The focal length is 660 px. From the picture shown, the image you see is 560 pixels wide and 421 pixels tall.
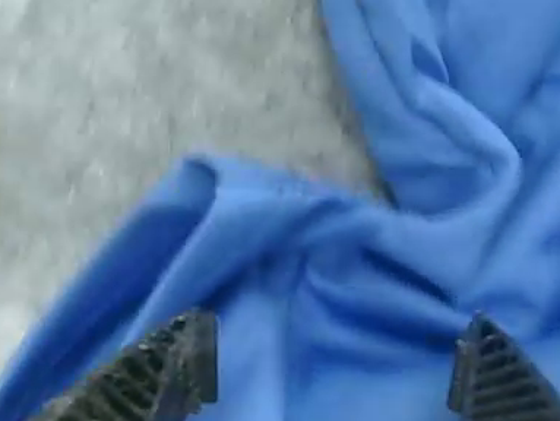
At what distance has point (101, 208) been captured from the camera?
0.541 feet

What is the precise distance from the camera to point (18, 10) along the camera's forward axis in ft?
0.517

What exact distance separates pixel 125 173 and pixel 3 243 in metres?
0.037

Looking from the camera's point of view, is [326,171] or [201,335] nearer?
[201,335]

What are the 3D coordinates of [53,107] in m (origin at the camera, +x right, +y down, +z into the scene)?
(-0.055, -0.025, 0.161)

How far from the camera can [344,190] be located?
0.539 feet

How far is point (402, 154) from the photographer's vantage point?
0.155 m

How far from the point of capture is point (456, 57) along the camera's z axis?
154 millimetres

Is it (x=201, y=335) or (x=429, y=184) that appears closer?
(x=201, y=335)

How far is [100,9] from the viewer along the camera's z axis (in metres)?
0.157

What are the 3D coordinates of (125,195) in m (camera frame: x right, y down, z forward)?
(-0.039, -0.004, 0.165)

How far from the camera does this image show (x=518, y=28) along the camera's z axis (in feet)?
0.503

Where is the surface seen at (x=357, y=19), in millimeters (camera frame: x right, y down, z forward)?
(17, -43, 153)

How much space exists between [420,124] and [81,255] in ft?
0.292

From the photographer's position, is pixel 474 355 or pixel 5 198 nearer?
pixel 474 355

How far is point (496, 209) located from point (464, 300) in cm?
2.2

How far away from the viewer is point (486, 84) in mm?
155

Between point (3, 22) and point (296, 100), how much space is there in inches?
2.83

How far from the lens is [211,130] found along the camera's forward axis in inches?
6.37
